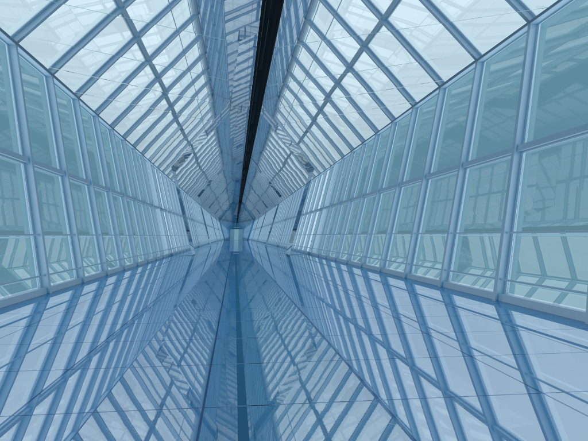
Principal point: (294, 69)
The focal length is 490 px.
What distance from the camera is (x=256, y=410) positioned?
2.67 m

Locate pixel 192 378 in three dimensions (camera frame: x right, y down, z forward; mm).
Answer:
(-684, 2077, 3261)

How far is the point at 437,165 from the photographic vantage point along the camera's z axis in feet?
105

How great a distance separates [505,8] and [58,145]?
31.3 feet

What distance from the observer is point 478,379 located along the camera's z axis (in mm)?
3204

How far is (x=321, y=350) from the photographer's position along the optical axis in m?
4.04

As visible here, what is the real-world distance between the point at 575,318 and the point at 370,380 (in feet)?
11.6

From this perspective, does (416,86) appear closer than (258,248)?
Yes

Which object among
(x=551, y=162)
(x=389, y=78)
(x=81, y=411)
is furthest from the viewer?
(x=551, y=162)

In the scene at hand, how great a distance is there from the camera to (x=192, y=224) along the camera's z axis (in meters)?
42.5

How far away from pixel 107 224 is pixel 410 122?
17603mm

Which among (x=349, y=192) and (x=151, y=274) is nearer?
(x=151, y=274)

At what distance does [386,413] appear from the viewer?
103 inches

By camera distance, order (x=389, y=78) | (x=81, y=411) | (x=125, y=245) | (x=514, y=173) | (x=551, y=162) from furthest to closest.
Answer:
(x=551, y=162), (x=125, y=245), (x=389, y=78), (x=514, y=173), (x=81, y=411)

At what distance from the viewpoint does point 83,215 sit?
2408cm

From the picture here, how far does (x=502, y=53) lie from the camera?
141ft

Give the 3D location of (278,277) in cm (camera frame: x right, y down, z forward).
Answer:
(-36, 479, 1119)

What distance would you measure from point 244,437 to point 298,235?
76.5 feet

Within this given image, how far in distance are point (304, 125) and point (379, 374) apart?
1034 cm

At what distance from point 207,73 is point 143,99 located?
364 cm

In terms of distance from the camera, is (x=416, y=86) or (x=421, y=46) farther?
(x=416, y=86)

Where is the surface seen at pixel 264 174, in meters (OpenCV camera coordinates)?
(-1.45, 5.21, 23.91)

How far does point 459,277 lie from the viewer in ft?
95.9
